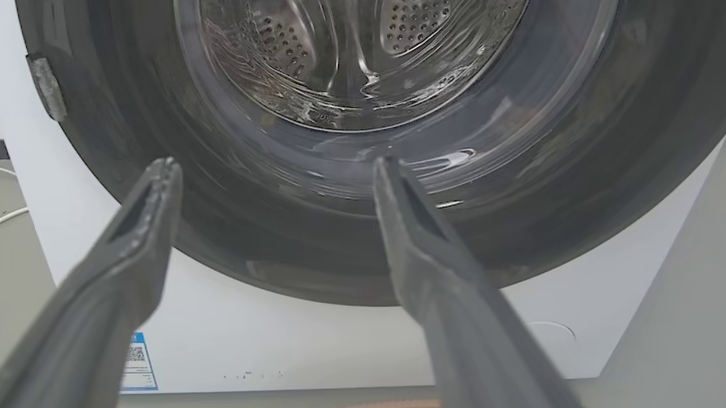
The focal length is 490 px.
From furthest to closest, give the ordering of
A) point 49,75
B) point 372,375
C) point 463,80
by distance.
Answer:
point 372,375 > point 463,80 > point 49,75

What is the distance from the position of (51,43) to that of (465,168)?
1.103ft

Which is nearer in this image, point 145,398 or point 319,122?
point 319,122

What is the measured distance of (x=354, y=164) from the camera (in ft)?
1.445

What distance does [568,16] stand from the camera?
0.378 m

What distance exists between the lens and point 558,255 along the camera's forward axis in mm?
441

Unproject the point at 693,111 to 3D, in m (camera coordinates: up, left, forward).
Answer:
(0.067, -0.234, 0.377)

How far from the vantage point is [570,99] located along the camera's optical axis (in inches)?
15.49

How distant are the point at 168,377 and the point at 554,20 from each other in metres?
0.558

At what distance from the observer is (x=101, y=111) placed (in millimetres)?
336

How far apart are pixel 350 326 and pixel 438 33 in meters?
0.326

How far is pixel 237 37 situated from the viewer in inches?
14.95

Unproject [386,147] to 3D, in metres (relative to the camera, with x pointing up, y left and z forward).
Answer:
(0.052, -0.020, 0.451)

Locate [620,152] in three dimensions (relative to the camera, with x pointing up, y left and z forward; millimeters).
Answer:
(40, -193, 400)

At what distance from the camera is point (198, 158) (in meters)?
0.384

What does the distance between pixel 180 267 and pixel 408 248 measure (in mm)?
441

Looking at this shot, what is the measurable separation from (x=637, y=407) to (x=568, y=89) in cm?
48.3

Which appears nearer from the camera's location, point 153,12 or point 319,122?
point 153,12

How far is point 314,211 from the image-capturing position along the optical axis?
43.0cm

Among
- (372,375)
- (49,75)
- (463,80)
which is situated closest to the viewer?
(49,75)

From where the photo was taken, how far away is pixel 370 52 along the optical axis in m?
0.421

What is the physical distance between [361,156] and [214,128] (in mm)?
134

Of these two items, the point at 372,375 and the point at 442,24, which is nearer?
the point at 442,24
